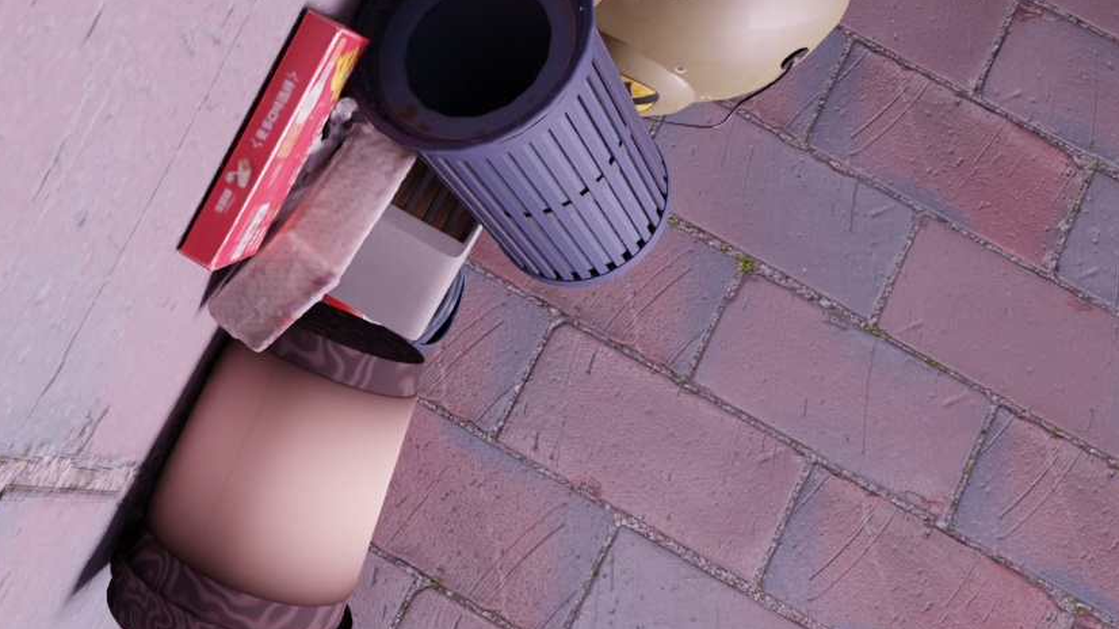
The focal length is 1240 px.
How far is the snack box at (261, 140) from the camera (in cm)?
62.8
